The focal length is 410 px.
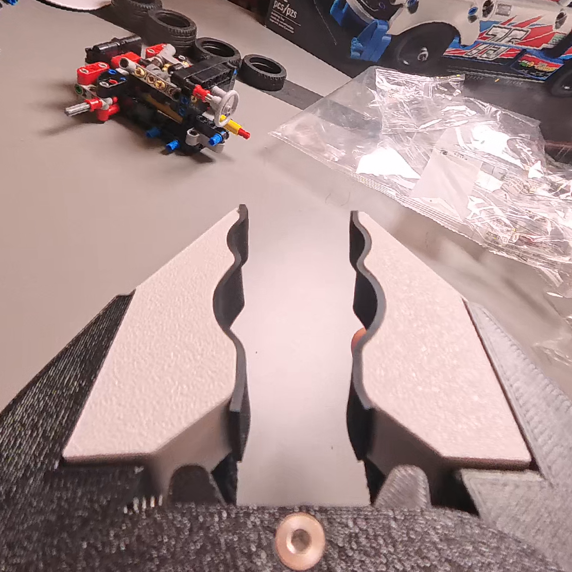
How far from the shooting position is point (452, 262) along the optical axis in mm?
293

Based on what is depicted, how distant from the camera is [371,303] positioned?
10.3 cm

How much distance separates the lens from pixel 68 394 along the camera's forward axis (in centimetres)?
7.5

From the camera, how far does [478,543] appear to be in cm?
5.2

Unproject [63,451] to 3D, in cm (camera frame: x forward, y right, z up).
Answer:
(6.7, -3.4, -2.4)

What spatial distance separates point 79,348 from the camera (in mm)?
83

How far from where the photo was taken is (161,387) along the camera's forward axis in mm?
76

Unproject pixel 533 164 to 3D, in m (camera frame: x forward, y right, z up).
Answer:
(0.307, 0.193, 0.097)

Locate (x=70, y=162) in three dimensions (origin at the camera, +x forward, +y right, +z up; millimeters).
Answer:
(239, -124, 73)

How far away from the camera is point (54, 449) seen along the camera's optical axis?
0.067 m

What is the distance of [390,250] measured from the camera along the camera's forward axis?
0.357 ft

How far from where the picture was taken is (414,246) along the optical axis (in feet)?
0.952

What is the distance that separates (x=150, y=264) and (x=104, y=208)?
45mm
